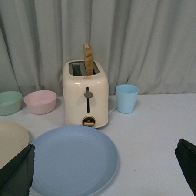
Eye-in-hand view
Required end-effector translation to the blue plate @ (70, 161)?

Should be 42 mm to the left, 259 mm down and 223 mm forward.

